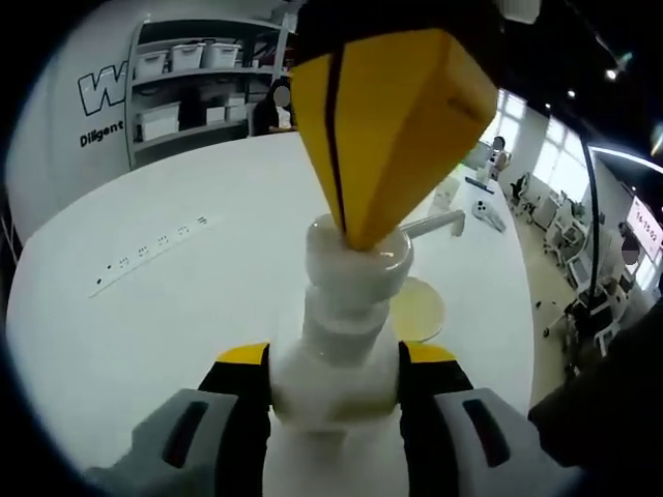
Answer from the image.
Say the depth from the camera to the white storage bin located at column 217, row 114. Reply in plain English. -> From the viewpoint of this photo, the white storage bin located at column 217, row 114 is 71.4 inches away.
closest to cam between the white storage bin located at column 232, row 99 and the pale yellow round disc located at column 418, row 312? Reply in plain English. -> Of the white storage bin located at column 232, row 99 and the pale yellow round disc located at column 418, row 312, the one in front from the camera's view is the pale yellow round disc.
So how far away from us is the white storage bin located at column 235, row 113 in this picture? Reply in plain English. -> Measured from the camera, the white storage bin located at column 235, row 113 is 77.7 inches away.
